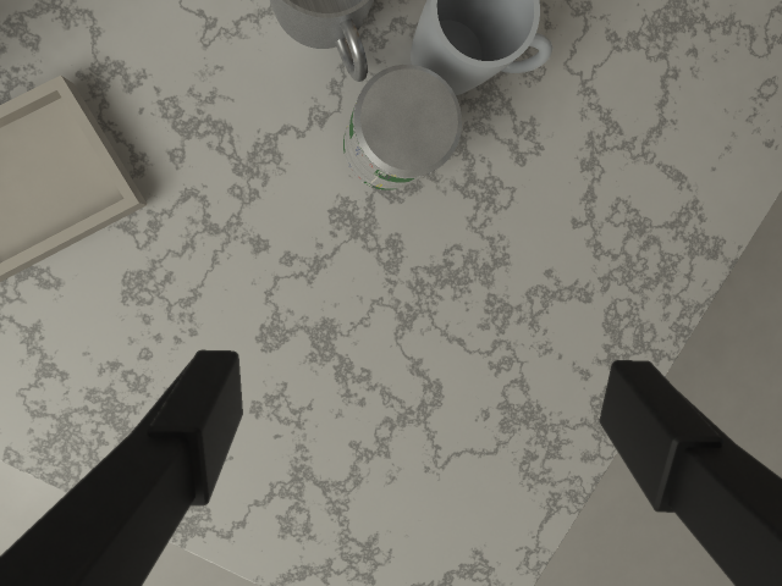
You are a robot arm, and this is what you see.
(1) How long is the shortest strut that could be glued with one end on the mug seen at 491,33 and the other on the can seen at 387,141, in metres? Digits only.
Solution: 0.018
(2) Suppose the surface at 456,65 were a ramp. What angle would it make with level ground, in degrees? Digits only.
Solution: 90
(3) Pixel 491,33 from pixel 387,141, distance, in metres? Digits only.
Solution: 0.163
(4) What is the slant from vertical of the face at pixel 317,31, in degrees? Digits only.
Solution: 3
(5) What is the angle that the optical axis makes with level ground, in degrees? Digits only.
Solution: 79
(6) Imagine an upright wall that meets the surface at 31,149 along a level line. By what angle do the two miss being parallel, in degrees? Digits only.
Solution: 90
